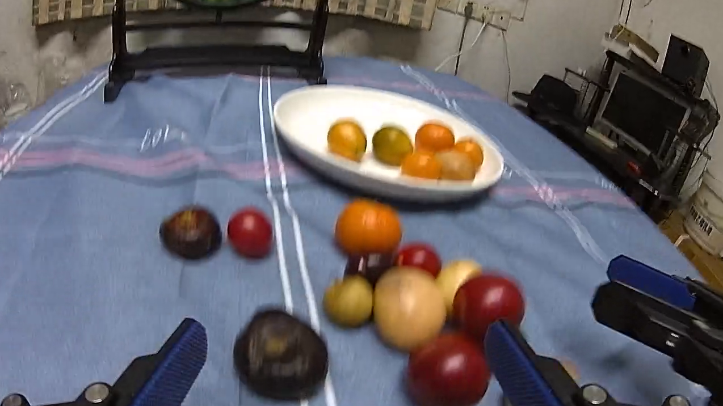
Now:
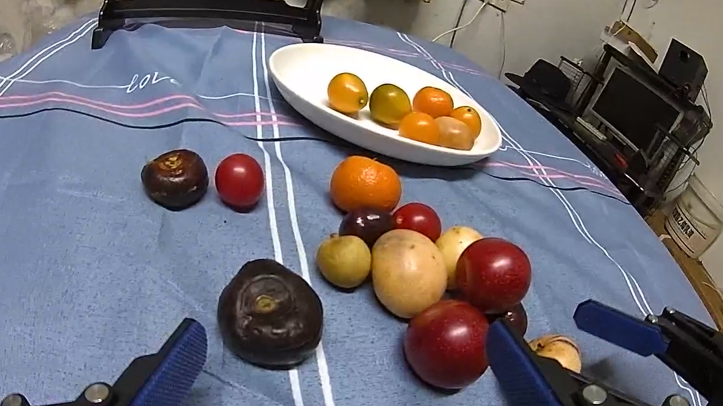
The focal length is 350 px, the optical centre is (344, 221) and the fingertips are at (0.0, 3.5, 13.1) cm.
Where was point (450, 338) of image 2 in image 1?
[450, 368]
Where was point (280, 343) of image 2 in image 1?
[289, 379]
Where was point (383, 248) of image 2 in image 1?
[384, 288]
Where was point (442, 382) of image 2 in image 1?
out of view
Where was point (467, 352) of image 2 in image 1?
[466, 380]
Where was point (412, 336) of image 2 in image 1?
[413, 368]
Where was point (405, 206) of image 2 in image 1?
[406, 246]
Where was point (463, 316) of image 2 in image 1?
[461, 346]
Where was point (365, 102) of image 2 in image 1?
[364, 147]
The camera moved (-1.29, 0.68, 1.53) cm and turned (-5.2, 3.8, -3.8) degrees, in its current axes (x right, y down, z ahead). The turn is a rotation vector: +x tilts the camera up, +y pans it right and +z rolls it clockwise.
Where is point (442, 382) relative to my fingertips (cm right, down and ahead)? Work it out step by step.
In image 1: out of view, so can't triangulate
Estimated depth ≈ 13.5 cm
Right of the camera ≈ 4.2 cm
Down from the camera ≈ 7.0 cm
From the fingertips = (right, down, depth) − fingertips = (4.2, 7.0, 13.5) − (0.0, 3.5, 13.1) = (4.2, 3.5, 0.4) cm
Between the fingers? no
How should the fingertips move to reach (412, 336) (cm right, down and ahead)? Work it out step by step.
In image 1: (413, 368)
Lens distortion: small
With the camera's turn undone = (413, 368) rotated by (5.2, -3.8, 3.8) degrees = (379, 334)
Disparity in x = 379 − 412 = -33 px
Pixels from centre = 379 − 344 = 35 px
Depth = (focal length × move right − pixels from centre × move ahead) / disparity = (350 × (-1.29) − 35 × 1.53) / (-33) = (-451.5 − 53.55) / (-33) = -505.05 / (-33) = 15.3 cm
Right of the camera ≈ 3.1 cm
Down from the camera ≈ 5.3 cm
From the fingertips = (right, down, depth) − fingertips = (3.1, 5.3, 15.3) − (0.0, 3.5, 13.1) = (3.1, 1.8, 2.2) cm
Between the fingers? no
